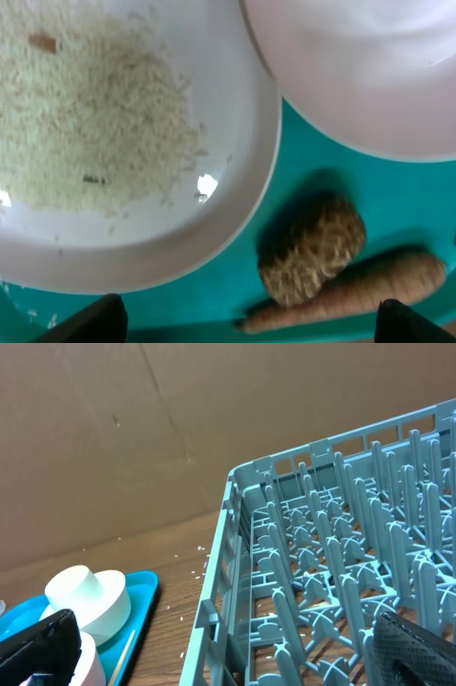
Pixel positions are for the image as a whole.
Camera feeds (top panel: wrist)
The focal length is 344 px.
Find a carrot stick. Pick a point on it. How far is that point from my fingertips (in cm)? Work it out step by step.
Where the fingertips would meet: at (249, 312), depth ≈ 9.5 cm
Carrot stick: at (347, 295), depth ≈ 19.1 cm
Ahead = object depth - fingertip depth = 19.1 - 9.5 = 9.6 cm
Right of the fingertips ≈ 5.4 cm
Down from the fingertips ≈ 2.5 cm
Total distance = sqrt(ahead^2 + right^2 + down^2) = sqrt(9.6^2 + 5.4^2 + 2.5^2) = 11.3 cm
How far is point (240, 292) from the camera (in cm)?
21.1
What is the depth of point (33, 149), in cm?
14.9
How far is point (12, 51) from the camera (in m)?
0.130
